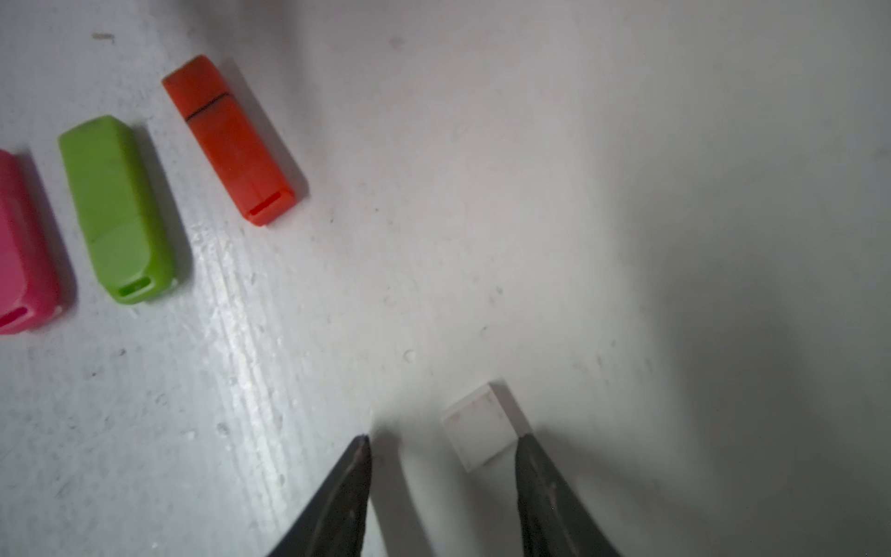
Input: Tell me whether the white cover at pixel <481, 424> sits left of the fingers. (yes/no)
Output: No
